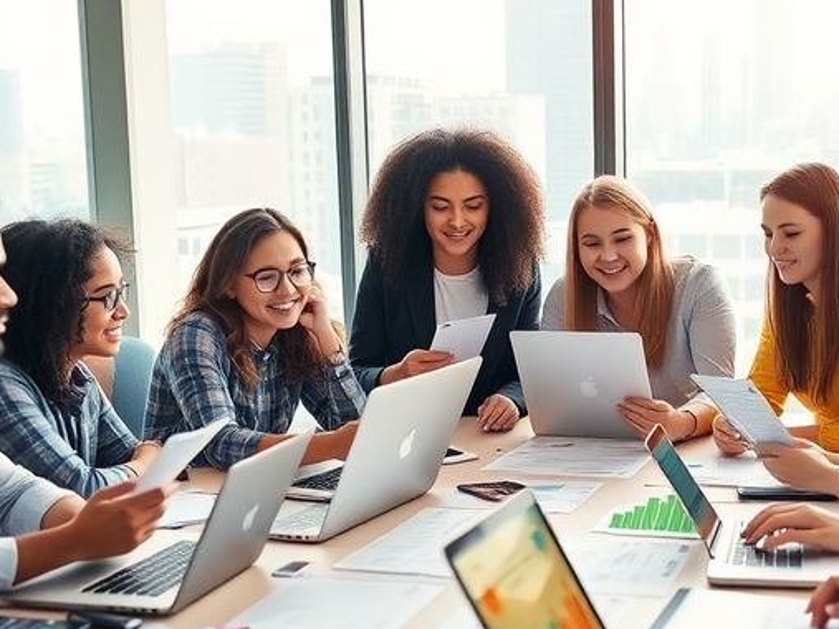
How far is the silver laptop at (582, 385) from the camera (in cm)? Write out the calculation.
Edges: (520, 385), (651, 385)
Real size across the view ≈ 28.4 cm
Size in the image = 651 - 520 = 131 px
Focal length ≈ 1310 px
Distance = focal length · real size / size in the image = 1310 · 28.4 / 131 = 284.0 cm
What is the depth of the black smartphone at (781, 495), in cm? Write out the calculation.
Edges: (737, 495), (835, 496)
Real size across the view ≈ 17.4 cm
Size in the image = √((835 - 737)² + (496 - 495)²) = 98 px
Distance = focal length · real size / size in the image = 1310 · 17.4 / 98 = 232.6 cm
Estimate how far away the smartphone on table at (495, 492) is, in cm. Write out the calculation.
Edges: (457, 491), (526, 486)
Real size across the view ≈ 12.5 cm
Size in the image = √((526 - 457)² + (491 - 486)²) = 69 px
Distance = focal length · real size / size in the image = 1310 · 12.5 / 69 = 237.3 cm
